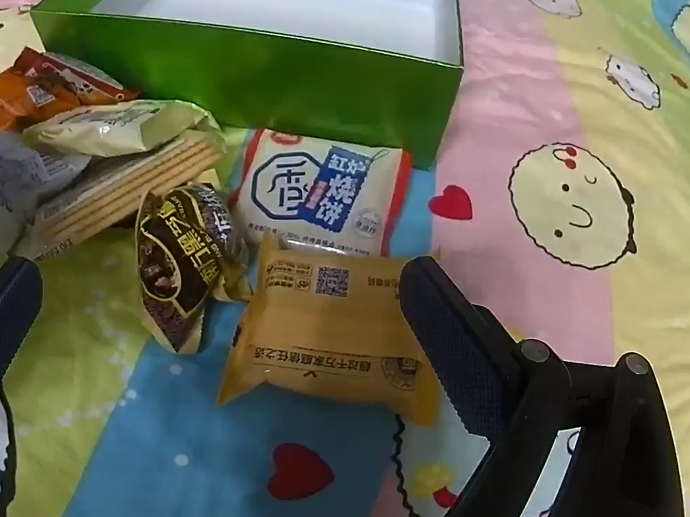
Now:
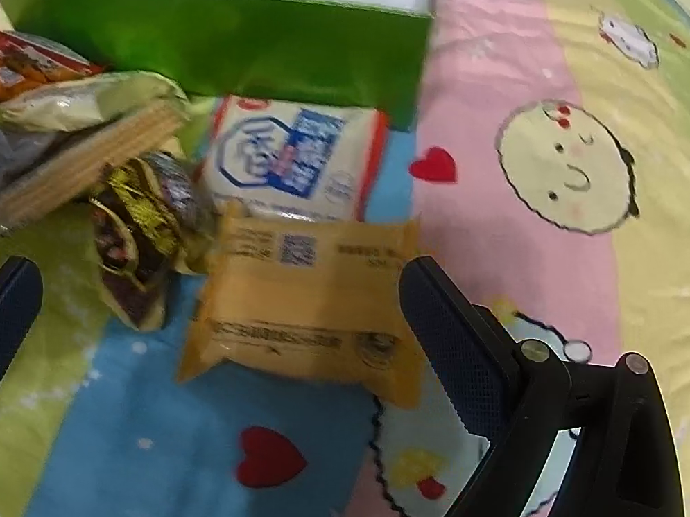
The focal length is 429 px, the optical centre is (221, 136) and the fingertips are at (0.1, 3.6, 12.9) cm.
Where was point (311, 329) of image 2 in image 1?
[344, 354]
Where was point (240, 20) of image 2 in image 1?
[272, 56]
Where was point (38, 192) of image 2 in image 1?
[78, 216]
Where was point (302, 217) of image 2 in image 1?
[334, 249]
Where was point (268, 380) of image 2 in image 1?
[303, 401]
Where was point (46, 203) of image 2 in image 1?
[86, 228]
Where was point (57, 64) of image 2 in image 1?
[93, 88]
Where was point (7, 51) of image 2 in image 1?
[42, 72]
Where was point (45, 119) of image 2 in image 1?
[82, 144]
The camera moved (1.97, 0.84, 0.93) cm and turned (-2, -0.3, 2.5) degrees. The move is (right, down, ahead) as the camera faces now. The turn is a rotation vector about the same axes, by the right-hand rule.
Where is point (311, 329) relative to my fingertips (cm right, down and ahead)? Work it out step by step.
In image 1: (344, 354)
Lens distortion: too large to triangulate
Depth by eye ≈ 13.3 cm
Right of the camera ≈ 3.1 cm
Down from the camera ≈ 6.6 cm
From the fingertips = (right, down, depth) - fingertips = (3.1, 6.6, 13.3) - (0.1, 3.6, 12.9) = (3.0, 3.0, 0.4) cm
If I closed now, would that point be between the fingertips? no
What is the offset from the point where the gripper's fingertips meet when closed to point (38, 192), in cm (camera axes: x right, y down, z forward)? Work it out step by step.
In image 1: (78, 216)
Lens distortion: too large to triangulate
Depth by eye ≈ 18.3 cm
Right of the camera ≈ -8.4 cm
Down from the camera ≈ 2.6 cm
From the fingertips = (right, down, depth) - fingertips = (-8.4, 2.6, 18.3) - (0.1, 3.6, 12.9) = (-8.5, -1.0, 5.4) cm
If I closed now, would that point be between the fingertips? no
